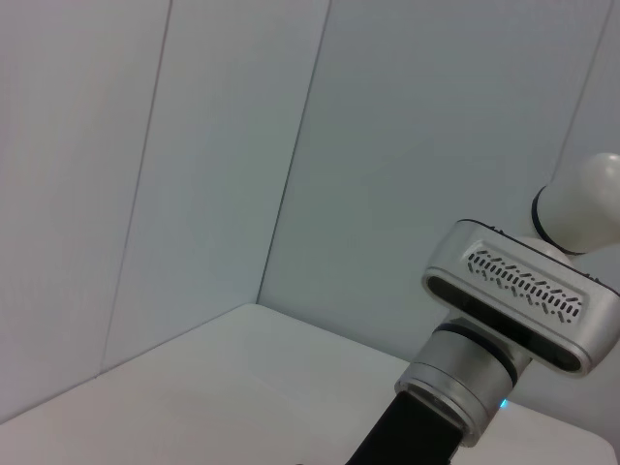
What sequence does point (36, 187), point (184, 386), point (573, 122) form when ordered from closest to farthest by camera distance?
point (36, 187) < point (184, 386) < point (573, 122)

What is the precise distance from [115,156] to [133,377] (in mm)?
263

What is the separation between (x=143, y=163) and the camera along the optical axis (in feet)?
2.044

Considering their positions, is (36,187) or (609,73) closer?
(36,187)

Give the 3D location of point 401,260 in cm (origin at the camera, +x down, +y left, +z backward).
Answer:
(4.0, -15.8, -95.2)

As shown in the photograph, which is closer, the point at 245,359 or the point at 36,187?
the point at 36,187

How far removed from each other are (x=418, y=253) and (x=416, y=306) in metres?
0.088

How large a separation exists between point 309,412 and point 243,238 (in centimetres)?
31.1

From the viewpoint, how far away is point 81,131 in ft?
1.730

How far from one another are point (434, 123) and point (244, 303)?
0.430m

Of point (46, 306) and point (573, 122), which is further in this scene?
point (573, 122)

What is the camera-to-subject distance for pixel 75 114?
0.514 metres

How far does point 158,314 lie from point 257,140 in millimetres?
284

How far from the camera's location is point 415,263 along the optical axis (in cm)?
94.5

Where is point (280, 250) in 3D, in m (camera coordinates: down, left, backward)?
(0.027, 0.040, -1.026)

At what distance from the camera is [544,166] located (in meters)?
0.859

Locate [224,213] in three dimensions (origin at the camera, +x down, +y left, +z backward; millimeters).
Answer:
(-31, 112, -832)

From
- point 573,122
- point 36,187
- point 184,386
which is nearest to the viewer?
point 36,187

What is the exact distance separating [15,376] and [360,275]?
56.5 cm

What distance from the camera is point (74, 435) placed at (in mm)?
556

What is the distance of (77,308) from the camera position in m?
0.599

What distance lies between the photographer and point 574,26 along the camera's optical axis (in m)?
0.825

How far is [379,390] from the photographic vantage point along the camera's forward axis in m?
0.820
